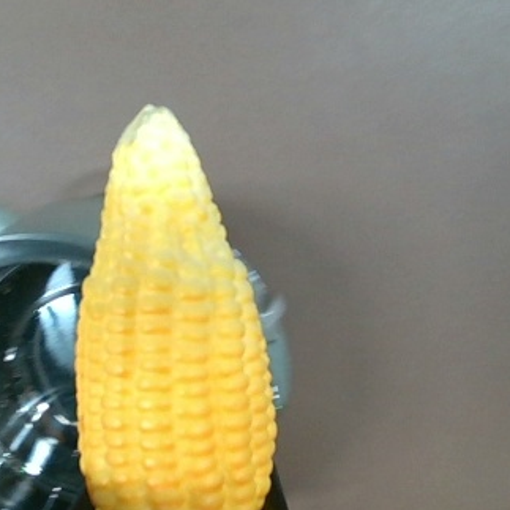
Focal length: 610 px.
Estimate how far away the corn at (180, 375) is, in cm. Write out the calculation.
Physical size ≈ 4.1 cm
Edge pixels: (77, 382), (269, 370)
Size in the image = √((269 - 77)² + (382 - 370)²) = 192 px
Depth = focal length × physical size / size in the image = 610 × 4.1 / 192 = 13.0 cm
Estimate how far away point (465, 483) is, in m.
0.472
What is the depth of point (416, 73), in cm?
40.6
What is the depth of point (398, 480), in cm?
47.6
